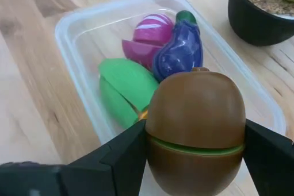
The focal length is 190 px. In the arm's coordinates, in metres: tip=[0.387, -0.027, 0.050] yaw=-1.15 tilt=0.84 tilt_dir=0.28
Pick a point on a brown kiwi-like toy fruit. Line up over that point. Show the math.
Brown kiwi-like toy fruit: pixel (195, 130)
Spot straight below the gripper: (193, 125)
Offset right in the picture ≈ -0.006 m
Offset up in the picture ≈ -0.011 m
Picture right, in the arm's axes = (cos(yaw), sin(yaw)) = (cos(-1.15), sin(-1.15)) = (0.408, -0.913)
Picture up, in the arm's axes = (-sin(yaw), cos(yaw)) = (0.913, 0.408)
Move = offset right × picture right + offset up × picture up = -0.006 × (0.408, -0.913) + (-0.011) × (0.913, 0.408) = (-0.012, 0.001) m
Target = tip + move = (0.387, -0.027) + (-0.012, 0.001) = (0.375, -0.026) m
Distance to move = √((-0.012)² + 0.001²) = 0.012 m
Already lined up (within 0.02 m)? 0.012 < 0.02, so yes
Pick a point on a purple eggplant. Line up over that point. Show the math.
Purple eggplant: pixel (177, 46)
Spot straight below the gripper: (193, 125)
Offset right in the picture ≈ -0.008 m
Offset up in the picture ≈ 0.062 m
Picture right, in the arm's axes = (cos(yaw), sin(yaw)) = (cos(-1.15), sin(-1.15)) = (0.408, -0.913)
Picture up, in the arm's axes = (-sin(yaw), cos(yaw)) = (0.913, 0.408)
Move = offset right × picture right + offset up × picture up = -0.008 × (0.408, -0.913) + 0.062 × (0.913, 0.408) = (0.053, 0.033) m
Target = tip + move = (0.387, -0.027) + (0.053, 0.033) = (0.440, 0.006) m
Distance to move = √(0.053² + 0.033²) = 0.062 m
Already lined up (within 0.02 m)? 0.062 ≥ 0.02, so no
